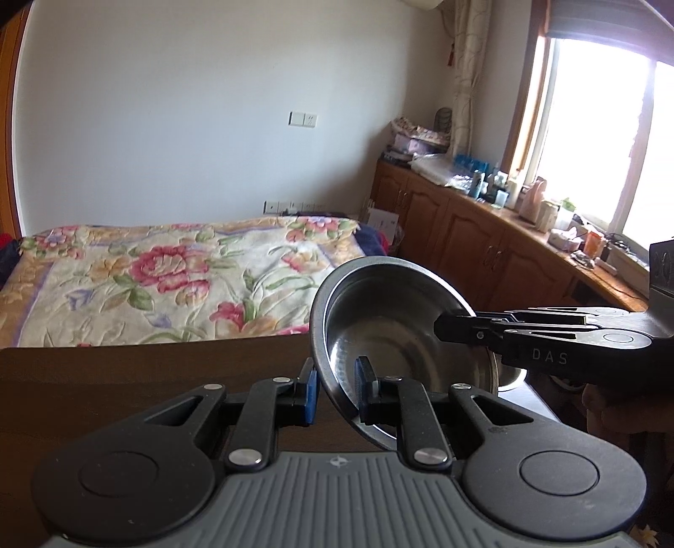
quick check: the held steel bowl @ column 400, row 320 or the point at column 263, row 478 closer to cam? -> The point at column 263, row 478
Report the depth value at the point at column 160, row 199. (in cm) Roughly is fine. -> About 158 centimetres
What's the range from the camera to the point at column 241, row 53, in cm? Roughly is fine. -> About 129 centimetres
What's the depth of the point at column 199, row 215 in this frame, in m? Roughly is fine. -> About 1.74 metres
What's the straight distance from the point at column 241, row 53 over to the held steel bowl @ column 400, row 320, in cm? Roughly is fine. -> About 182 centimetres
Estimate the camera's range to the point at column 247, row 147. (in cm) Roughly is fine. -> About 164 centimetres
